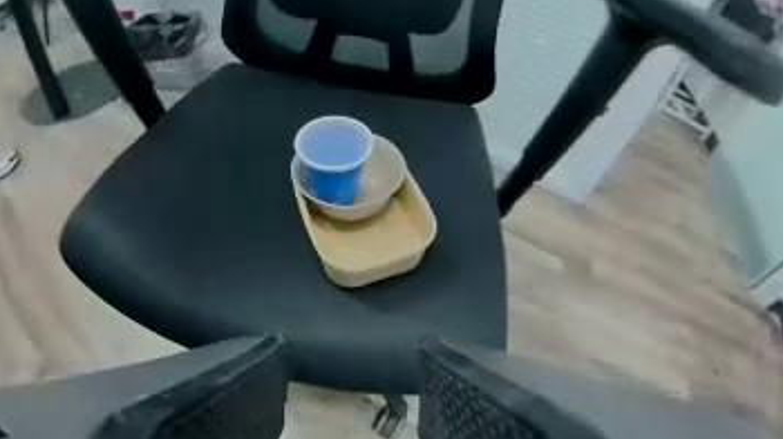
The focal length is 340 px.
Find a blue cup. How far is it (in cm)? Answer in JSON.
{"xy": [332, 146], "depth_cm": 32.2}
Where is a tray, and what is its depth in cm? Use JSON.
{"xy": [370, 251], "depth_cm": 30.8}
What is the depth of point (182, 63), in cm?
117.0
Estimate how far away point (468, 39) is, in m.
0.490
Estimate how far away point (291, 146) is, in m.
0.416
